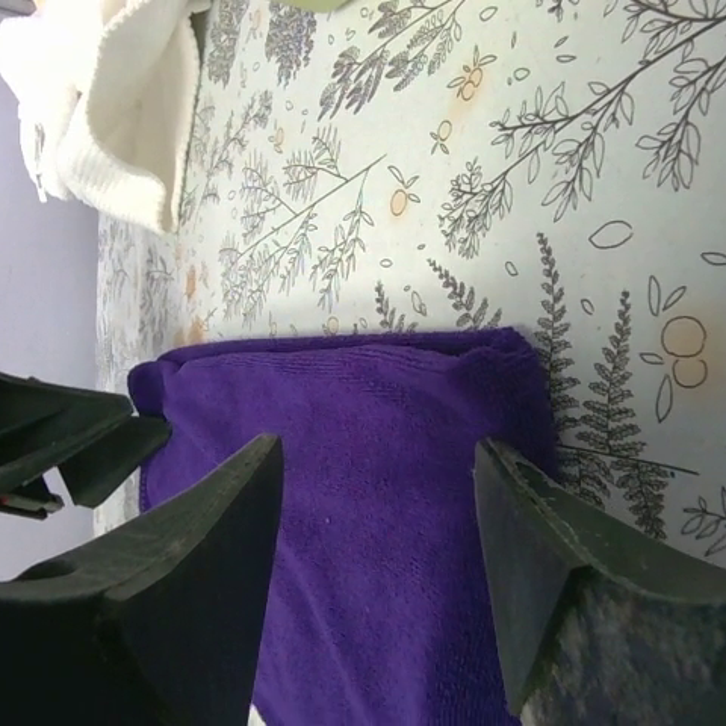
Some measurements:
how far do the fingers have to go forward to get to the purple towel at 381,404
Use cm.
Roughly 3.4 cm.
